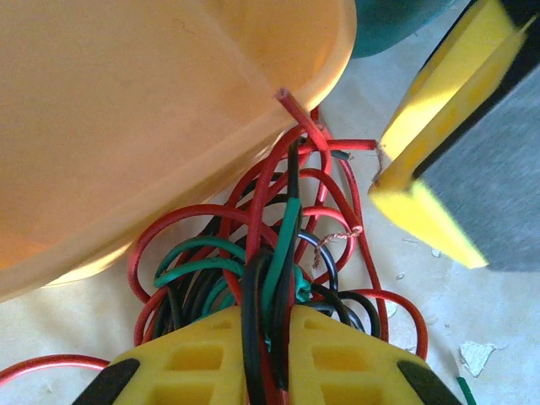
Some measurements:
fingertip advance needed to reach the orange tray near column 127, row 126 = 74 mm
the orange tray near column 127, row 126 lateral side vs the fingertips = Left
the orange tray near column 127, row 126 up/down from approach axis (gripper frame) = 40 mm up
